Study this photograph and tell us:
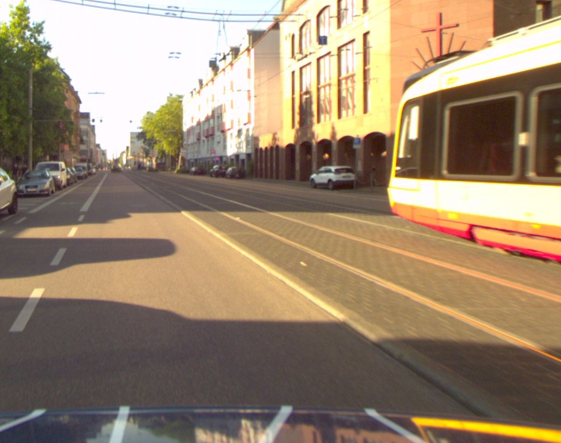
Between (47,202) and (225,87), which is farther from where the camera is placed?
(225,87)

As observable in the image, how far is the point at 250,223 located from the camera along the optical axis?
12801 millimetres

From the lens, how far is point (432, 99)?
32.9ft

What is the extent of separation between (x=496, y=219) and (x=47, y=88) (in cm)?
4188

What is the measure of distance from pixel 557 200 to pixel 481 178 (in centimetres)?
129

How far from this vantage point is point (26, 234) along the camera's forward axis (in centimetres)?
1054

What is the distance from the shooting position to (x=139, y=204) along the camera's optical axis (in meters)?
17.8

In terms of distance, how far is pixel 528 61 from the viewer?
25.7ft

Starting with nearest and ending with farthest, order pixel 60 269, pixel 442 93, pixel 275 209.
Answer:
pixel 60 269 < pixel 442 93 < pixel 275 209

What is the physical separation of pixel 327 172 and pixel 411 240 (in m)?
24.8

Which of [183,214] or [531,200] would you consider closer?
[531,200]

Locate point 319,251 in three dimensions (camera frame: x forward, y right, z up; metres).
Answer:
(9.06, 0.52, -0.49)

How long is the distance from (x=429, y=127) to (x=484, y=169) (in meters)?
1.80

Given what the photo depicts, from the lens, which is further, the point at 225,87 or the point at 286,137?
the point at 225,87

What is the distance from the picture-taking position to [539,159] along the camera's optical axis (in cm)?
792

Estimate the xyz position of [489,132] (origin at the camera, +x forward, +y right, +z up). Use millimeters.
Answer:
(8528, 2925, 1395)

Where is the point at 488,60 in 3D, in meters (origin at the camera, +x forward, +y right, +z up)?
(8.46, 2.95, 2.50)

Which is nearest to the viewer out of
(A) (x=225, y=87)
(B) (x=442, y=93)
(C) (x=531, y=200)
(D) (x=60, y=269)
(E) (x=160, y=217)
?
(D) (x=60, y=269)

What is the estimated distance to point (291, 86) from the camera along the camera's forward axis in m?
46.9

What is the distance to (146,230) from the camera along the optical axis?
36.8 ft

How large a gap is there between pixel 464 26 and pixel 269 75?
104 feet

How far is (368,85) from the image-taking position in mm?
34882

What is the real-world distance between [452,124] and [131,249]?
6.06 m
